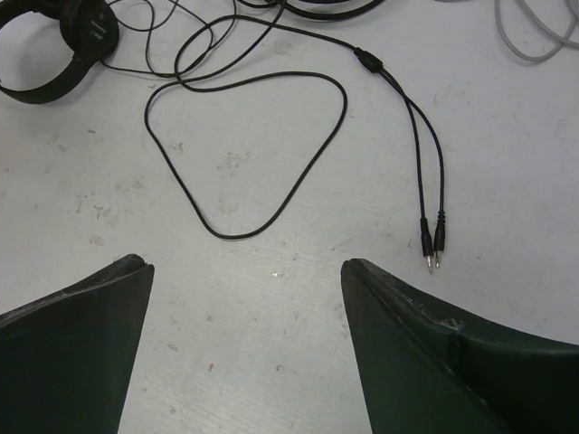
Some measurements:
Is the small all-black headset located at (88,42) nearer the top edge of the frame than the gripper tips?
Yes.
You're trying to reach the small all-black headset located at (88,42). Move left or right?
Left, no doubt.
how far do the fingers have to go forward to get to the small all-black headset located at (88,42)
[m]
0.380 m in the pointing direction.
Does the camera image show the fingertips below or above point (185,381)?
The fingertips appear above point (185,381) in the camera image.
